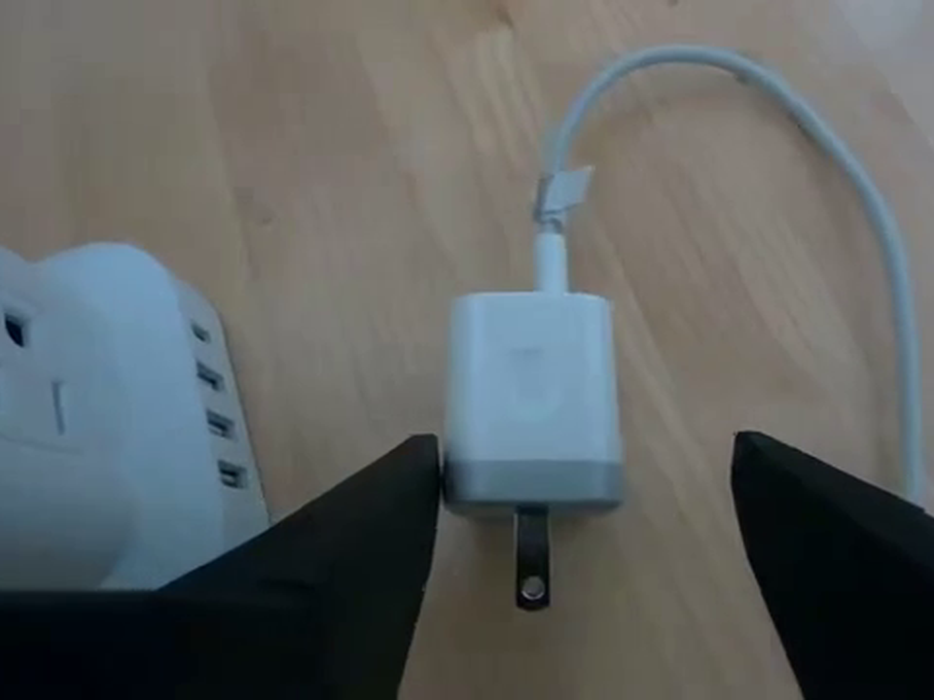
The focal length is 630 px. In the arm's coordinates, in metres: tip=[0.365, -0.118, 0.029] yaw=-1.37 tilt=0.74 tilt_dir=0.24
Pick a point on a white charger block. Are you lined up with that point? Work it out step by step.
White charger block: at (532, 454)
Spot straight below the gripper: (581, 460)
Gap right in the picture ≈ -0.008 m
Gap up in the picture ≈ 0.001 m
Picture right, in the arm's axes = (cos(yaw), sin(yaw)) = (cos(-1.37), sin(-1.37)) = (0.199, -0.980)
Picture up, in the arm's axes = (-sin(yaw), cos(yaw)) = (0.980, 0.199)
Move = gap right × picture right + gap up × picture up = -0.008 × (0.199, -0.980) + 0.001 × (0.980, 0.199) = (-0.001, 0.008) m
New position = tip + move = (0.365, -0.118) + (-0.001, 0.008) = (0.364, -0.110) m
Length of the move = √((-0.001)² + 0.008²) = 0.008 m
Lined up (within 0.02 m)? 0.008 < 0.02, so yes
